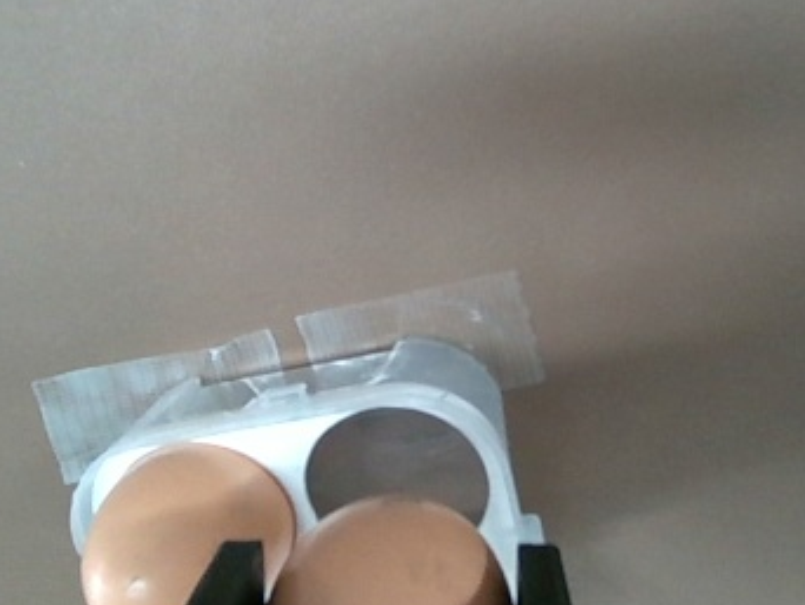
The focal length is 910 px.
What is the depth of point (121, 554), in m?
0.175
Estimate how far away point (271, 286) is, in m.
0.221
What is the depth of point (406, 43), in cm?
20.1
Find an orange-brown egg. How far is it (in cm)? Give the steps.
Pixel: (189, 500)
Opposite edges: (82, 574), (278, 487)
Span in the image = √((278 − 82)² + (574 − 487)²) = 214 px
Actual span ≈ 4.1 cm
Distance = focal length × actual span ÷ span in the image = 910 × 4.1 ÷ 214 = 17.4 cm
